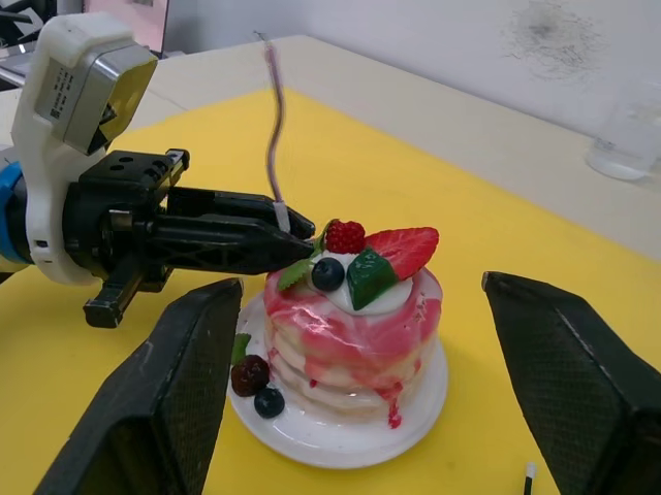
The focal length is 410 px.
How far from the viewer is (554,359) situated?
0.236ft

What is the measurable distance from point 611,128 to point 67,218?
0.541 metres

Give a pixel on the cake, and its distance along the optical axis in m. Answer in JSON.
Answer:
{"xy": [353, 325], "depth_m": 0.168}

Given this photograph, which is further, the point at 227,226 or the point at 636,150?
the point at 636,150

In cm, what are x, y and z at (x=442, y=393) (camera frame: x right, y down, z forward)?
(5.9, 7.6, 20.8)

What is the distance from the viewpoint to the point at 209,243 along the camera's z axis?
0.571 ft

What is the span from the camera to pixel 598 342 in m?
0.066

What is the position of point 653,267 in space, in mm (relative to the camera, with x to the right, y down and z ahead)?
(268, 18, 329)

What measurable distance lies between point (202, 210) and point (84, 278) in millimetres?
62

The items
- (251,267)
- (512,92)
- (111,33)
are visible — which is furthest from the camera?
(512,92)

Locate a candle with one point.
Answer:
(273,150)

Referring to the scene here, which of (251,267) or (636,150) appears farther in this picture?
(636,150)

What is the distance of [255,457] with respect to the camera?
19.3 centimetres

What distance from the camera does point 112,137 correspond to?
169mm

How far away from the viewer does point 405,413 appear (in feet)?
0.641

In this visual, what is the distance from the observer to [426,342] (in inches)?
6.95

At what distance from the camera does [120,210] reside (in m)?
0.167

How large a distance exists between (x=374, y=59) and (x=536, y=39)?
11.02 inches

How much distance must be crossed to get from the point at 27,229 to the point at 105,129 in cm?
5.2
